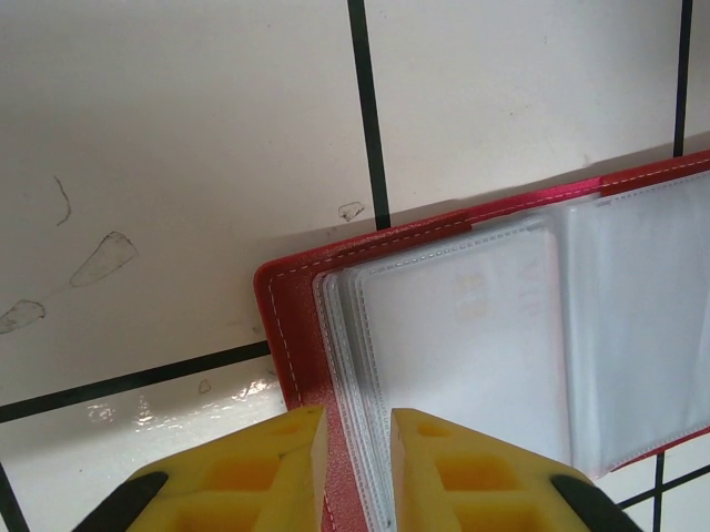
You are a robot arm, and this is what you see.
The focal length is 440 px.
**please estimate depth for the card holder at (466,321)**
11cm

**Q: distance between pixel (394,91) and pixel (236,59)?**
4cm

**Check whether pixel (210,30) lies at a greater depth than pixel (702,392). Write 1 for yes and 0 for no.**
0

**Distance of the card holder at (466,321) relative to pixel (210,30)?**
9cm

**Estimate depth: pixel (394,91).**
11cm

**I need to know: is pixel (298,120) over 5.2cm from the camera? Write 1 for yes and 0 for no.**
1

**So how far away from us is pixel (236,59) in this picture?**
9cm

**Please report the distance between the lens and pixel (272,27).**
9cm

